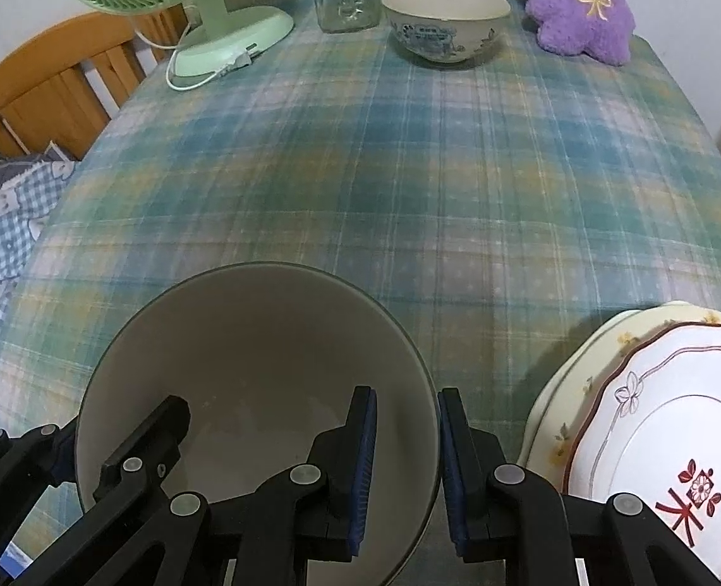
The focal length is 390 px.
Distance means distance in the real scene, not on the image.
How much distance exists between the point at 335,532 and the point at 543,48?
0.478 meters

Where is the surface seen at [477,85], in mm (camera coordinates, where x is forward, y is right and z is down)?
(315, 104, -196)

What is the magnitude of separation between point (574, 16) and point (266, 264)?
42.2cm

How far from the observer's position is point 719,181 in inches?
9.38

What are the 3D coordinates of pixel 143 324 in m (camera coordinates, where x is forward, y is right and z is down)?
(0.136, -0.086, 0.012)

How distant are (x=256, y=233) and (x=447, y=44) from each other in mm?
229

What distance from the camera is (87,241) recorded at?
0.287 metres

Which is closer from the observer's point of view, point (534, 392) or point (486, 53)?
point (534, 392)

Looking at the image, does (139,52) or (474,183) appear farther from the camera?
(139,52)

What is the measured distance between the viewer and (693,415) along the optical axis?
139 mm

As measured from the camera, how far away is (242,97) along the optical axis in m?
0.349

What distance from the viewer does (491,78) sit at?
31.9 centimetres

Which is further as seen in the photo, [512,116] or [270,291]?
[512,116]

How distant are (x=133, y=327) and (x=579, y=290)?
235mm

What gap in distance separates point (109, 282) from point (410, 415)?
265mm

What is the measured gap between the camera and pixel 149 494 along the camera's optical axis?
9.0cm

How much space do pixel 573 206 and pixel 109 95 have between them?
870 millimetres

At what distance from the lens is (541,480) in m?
0.070

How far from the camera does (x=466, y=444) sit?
8.7 centimetres

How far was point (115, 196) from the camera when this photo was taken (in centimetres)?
30.8

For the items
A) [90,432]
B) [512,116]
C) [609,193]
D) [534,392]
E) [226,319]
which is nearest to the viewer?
[90,432]

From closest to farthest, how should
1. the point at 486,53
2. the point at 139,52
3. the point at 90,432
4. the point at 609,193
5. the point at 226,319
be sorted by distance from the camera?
the point at 90,432
the point at 226,319
the point at 609,193
the point at 486,53
the point at 139,52

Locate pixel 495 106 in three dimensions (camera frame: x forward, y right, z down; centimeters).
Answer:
(29.7, 11.4, -16.4)
